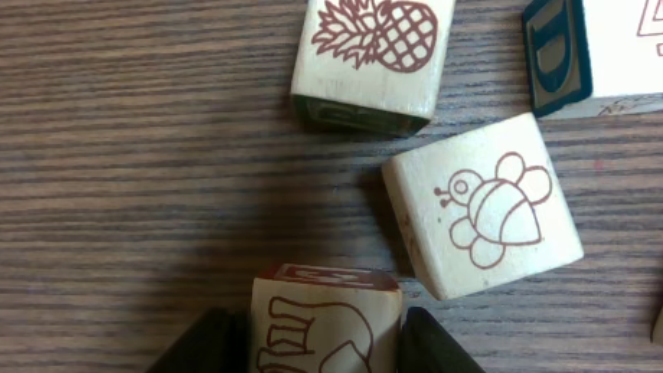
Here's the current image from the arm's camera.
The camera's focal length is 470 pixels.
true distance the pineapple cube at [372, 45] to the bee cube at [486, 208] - 4.0 cm
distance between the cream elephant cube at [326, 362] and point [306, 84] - 5.4 cm
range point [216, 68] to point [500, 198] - 8.1 cm
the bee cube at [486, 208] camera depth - 9.4 cm
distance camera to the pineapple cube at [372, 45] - 9.6 cm
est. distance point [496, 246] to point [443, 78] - 5.2 cm
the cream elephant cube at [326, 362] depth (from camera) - 8.6 cm
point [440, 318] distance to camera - 12.4 cm
